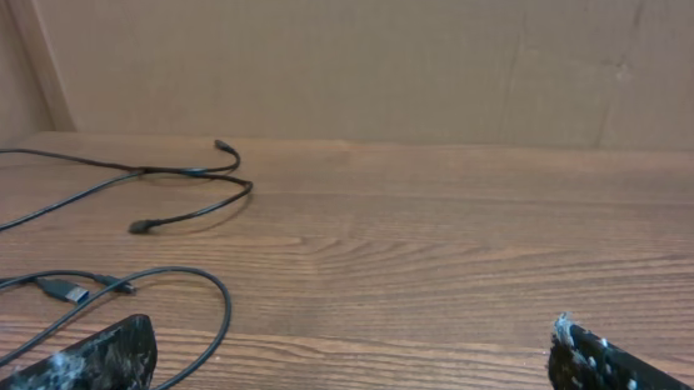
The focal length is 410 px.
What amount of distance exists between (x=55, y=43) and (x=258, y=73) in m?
0.302

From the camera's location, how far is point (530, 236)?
406 mm

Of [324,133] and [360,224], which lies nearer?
[360,224]

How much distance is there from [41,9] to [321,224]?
1.718 ft

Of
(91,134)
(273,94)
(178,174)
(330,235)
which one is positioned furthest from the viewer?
(91,134)

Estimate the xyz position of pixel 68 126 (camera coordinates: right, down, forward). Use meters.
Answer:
(-0.453, -0.111, 0.668)

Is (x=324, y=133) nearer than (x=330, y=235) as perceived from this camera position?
No

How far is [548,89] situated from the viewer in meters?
0.566

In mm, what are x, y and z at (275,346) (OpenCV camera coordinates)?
(-51, 110, 295)

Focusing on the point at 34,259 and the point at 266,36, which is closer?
the point at 34,259

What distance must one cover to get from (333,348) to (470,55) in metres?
0.440

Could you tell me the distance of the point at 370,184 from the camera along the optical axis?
19.83 inches

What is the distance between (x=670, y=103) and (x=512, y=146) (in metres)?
0.225

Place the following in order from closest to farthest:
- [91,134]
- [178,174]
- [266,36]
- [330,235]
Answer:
[330,235]
[178,174]
[266,36]
[91,134]

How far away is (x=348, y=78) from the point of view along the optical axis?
0.586 meters

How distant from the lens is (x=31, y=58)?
620 mm

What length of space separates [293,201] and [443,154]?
0.237 meters

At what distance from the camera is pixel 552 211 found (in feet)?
1.460

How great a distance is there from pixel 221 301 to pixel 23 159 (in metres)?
0.455

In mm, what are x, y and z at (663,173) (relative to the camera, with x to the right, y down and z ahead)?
(421, -29, 523)

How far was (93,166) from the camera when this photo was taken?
556mm

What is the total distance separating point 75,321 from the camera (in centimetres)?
31.7

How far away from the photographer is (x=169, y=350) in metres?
0.293
